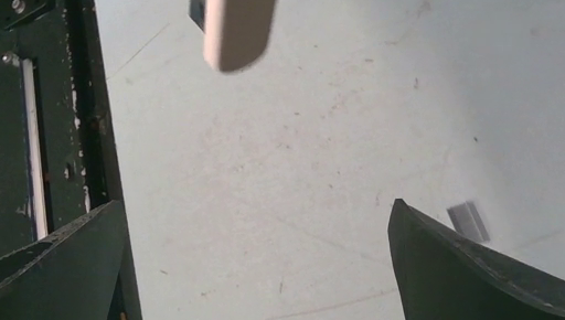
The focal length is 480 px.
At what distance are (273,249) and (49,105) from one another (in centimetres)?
26.5

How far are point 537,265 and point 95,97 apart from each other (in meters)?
0.375

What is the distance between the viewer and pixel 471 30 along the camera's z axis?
0.318 meters

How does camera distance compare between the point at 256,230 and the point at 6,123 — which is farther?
the point at 6,123

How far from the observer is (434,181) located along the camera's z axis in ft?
1.000

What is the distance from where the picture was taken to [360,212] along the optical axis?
316 millimetres

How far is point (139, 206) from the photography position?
0.379 meters

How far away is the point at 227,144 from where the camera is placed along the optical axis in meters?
0.363

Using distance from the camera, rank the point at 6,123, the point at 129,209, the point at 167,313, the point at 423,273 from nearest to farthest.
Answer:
the point at 423,273, the point at 167,313, the point at 129,209, the point at 6,123

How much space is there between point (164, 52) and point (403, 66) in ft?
0.660

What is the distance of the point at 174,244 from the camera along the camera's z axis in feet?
1.180

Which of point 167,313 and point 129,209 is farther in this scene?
point 129,209

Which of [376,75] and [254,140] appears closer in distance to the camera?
[376,75]

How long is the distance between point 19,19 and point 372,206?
401 mm

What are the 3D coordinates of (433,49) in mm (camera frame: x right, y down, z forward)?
(101, -75, 325)

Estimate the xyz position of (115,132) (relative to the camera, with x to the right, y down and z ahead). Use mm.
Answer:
(-145, -23, 405)

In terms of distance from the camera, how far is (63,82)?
438 mm

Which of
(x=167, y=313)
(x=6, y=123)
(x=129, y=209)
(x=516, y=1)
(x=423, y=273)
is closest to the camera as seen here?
(x=423, y=273)

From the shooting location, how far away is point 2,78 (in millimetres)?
465

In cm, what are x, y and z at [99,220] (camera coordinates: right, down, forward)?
(-4.9, 1.6, 12.5)

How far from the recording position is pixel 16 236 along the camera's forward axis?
410 millimetres

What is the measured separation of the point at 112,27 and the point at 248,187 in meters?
0.214

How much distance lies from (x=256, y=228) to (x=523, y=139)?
18.1cm
